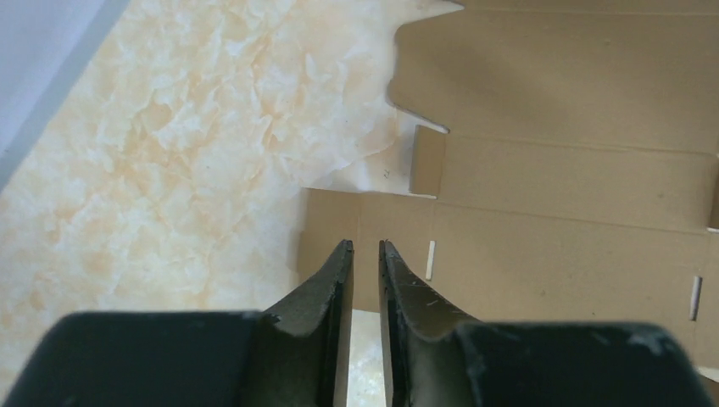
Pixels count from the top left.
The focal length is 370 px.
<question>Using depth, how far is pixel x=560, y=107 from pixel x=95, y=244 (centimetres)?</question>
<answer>38.8 centimetres</answer>
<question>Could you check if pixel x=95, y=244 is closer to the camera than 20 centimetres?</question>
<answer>no</answer>
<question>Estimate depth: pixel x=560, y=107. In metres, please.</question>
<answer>0.252 metres</answer>
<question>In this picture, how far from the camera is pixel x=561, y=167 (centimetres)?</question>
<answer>25.3 centimetres</answer>
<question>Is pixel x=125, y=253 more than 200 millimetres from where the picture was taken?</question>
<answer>yes</answer>
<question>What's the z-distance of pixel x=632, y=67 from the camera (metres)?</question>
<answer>0.244 metres</answer>
